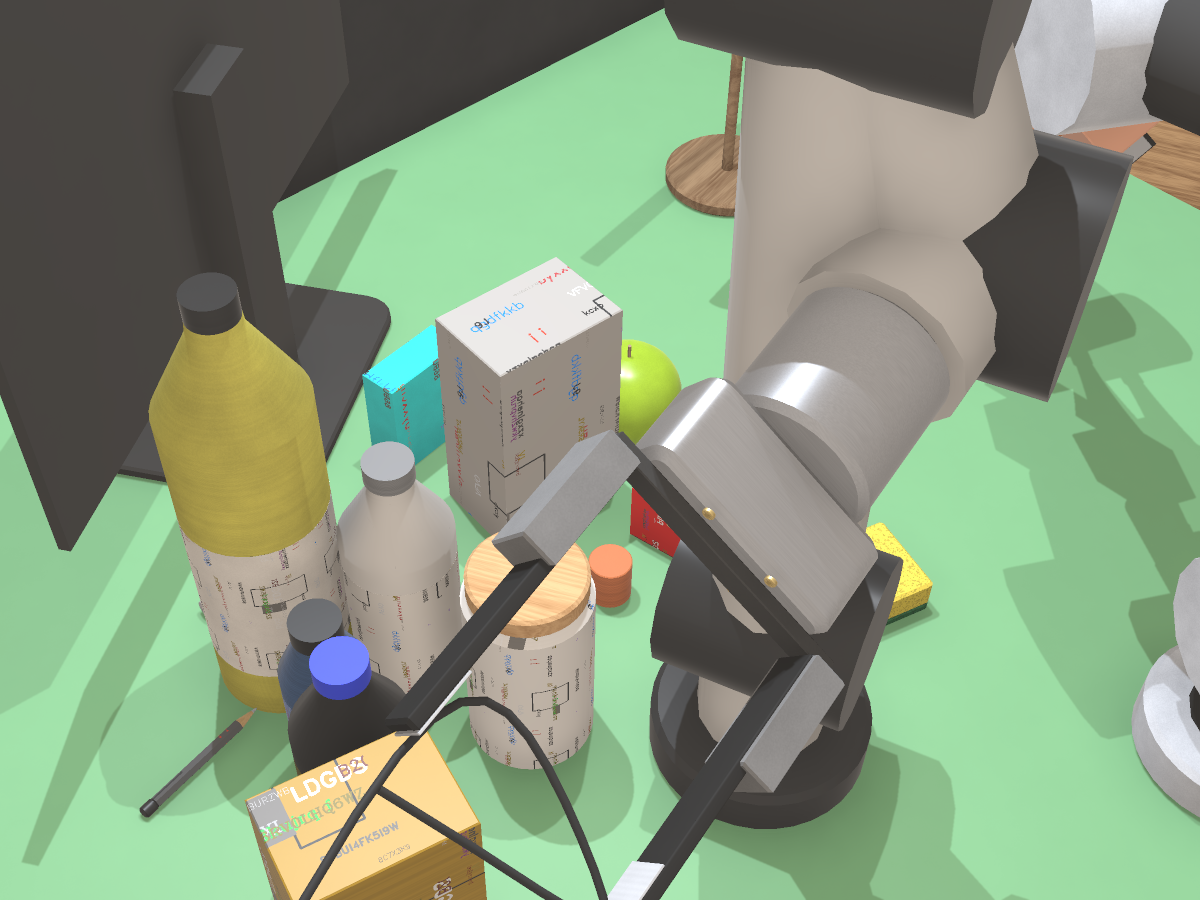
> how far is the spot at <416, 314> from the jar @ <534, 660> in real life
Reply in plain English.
A string stretched from the jar @ <534, 660> to the spot at <416, 314> would measure 45.1 cm.
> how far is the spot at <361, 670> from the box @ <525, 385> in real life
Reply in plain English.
A string stretched from the box @ <525, 385> to the spot at <361, 670> would measure 25.3 cm.
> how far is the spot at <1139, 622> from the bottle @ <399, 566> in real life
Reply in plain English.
A string stretched from the bottle @ <399, 566> to the spot at <1139, 622> would measure 50.2 cm.
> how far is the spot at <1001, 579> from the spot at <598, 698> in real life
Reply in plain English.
A string stretched from the spot at <598, 698> to the spot at <1001, 579> would measure 29.4 cm.
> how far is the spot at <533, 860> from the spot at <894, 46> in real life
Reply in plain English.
A string stretched from the spot at <894, 46> to the spot at <533, 860> would measure 55.8 cm.
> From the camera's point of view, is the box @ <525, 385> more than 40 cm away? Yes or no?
Yes.
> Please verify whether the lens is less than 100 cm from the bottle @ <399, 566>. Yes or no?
Yes.
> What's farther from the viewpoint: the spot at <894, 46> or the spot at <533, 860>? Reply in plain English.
Checking the spot at <894, 46> against the spot at <533, 860>, the farther from the camera turns out to be the spot at <533, 860>.
